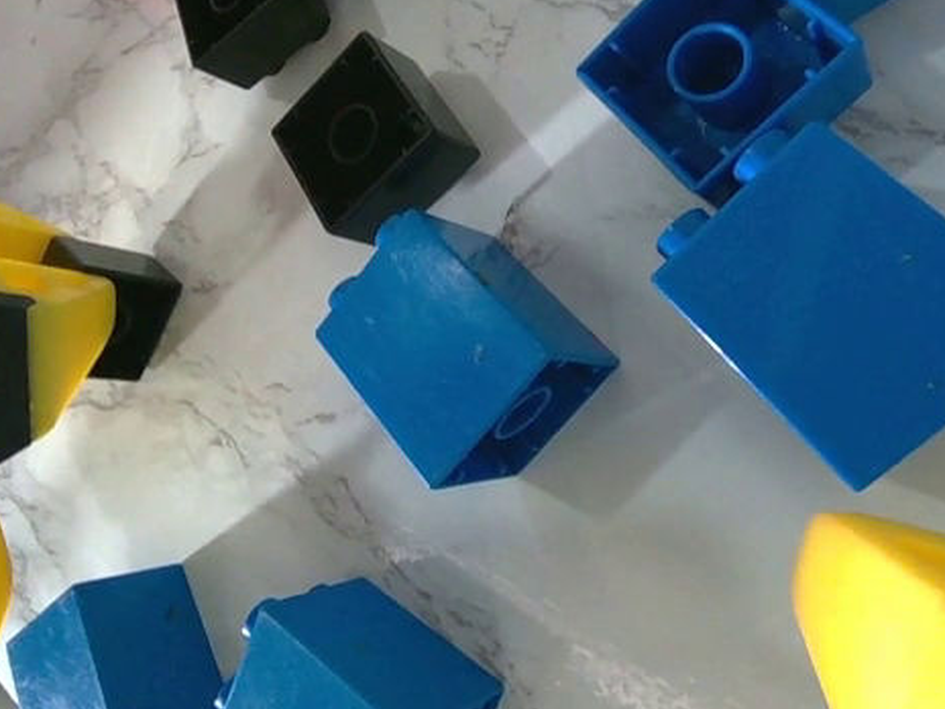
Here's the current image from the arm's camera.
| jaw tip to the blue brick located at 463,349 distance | 2 in |
